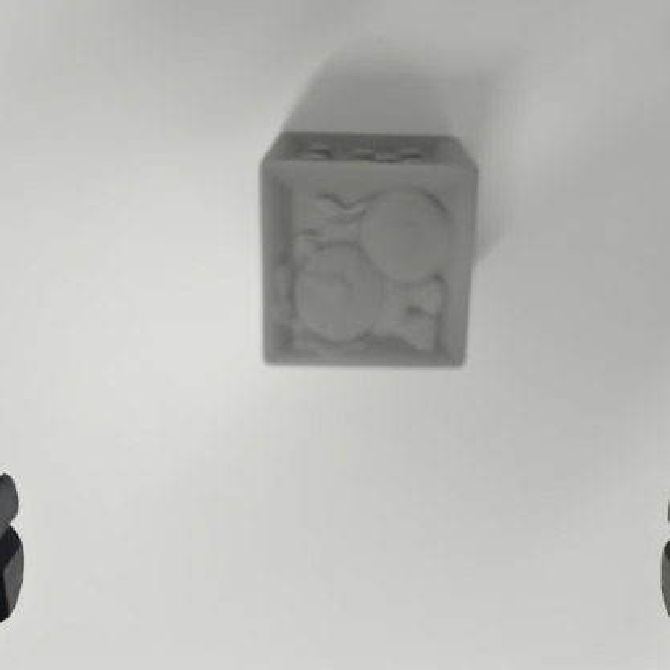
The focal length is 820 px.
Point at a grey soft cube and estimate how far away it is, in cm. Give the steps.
Location: (367, 213)
Opposite edges: (264, 247), (472, 251)
Size in pixels = √((472 − 264)² + (251 − 247)²) = 208 px
True size ≈ 5.3 cm
Depth = focal length × true size / size in pixels = 820 × 5.3 / 208 = 20.9 cm
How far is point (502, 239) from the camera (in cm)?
25.6
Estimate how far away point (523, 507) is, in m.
0.29
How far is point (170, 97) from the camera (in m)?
0.24
